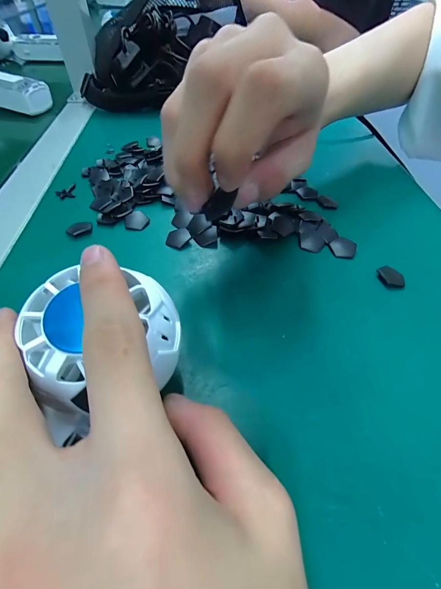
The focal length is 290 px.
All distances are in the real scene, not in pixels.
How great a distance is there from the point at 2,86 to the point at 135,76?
0.561ft

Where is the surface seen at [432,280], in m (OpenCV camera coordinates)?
(0.193, -0.013, 0.264)

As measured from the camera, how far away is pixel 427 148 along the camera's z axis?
28.1cm

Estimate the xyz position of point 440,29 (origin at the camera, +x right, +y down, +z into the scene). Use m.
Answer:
(0.178, -0.214, 0.235)

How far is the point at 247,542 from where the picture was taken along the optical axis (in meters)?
0.07

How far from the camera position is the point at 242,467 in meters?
0.09

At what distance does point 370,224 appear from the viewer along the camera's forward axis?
272 mm

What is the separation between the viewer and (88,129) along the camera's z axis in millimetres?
337

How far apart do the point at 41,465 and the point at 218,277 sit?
15.1cm

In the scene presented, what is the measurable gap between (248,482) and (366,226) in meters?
0.26

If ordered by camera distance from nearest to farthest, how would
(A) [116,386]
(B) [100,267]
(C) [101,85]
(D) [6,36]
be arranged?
(A) [116,386]
(B) [100,267]
(C) [101,85]
(D) [6,36]

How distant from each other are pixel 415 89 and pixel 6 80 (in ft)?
1.55

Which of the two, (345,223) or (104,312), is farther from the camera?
(345,223)

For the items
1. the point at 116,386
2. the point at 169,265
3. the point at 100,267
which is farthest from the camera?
the point at 169,265

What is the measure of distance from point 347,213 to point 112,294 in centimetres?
24.8

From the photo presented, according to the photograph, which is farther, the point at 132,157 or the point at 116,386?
the point at 132,157

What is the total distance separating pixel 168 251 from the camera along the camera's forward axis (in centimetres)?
21.5

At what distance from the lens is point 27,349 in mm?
99

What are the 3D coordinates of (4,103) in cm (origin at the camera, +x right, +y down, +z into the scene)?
(-27.9, -24.6, 37.4)

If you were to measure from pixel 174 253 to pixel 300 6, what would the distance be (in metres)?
0.66

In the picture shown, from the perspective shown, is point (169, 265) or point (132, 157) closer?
point (169, 265)

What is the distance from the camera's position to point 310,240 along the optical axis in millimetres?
221

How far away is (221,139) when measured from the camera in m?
0.11
